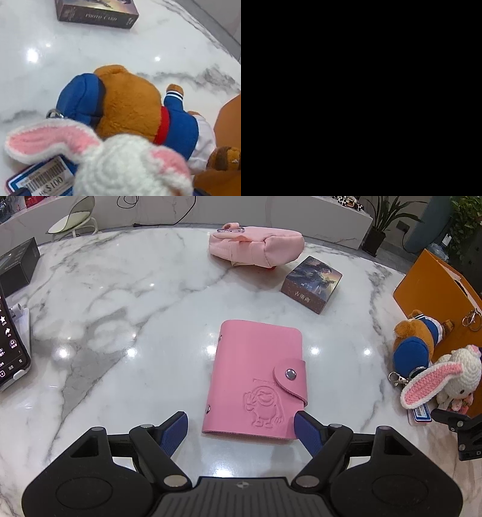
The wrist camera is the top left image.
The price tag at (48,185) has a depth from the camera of 6.8 inches.
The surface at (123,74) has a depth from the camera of 7.4 inches.
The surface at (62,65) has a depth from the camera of 9.4 inches.
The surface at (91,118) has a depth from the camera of 6.4 inches.
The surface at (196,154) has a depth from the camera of 7.3 inches.
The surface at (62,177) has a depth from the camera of 7.0 inches.
